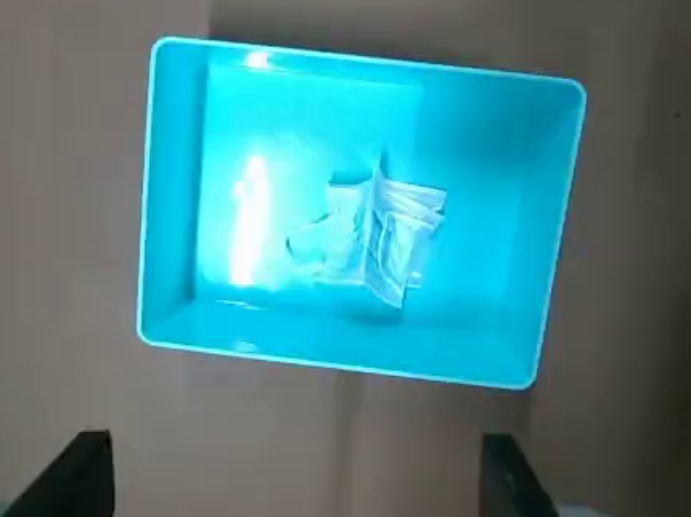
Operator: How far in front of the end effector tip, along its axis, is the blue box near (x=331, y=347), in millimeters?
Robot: about 367 millimeters
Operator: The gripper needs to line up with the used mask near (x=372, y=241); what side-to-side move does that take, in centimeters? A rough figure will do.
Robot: 4 centimeters to the right
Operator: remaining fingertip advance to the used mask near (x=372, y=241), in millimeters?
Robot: about 422 millimeters
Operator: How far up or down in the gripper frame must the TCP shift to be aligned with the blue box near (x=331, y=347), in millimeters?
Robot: 86 millimeters down
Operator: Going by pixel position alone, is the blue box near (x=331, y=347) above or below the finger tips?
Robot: above
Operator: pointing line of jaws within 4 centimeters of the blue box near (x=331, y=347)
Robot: no
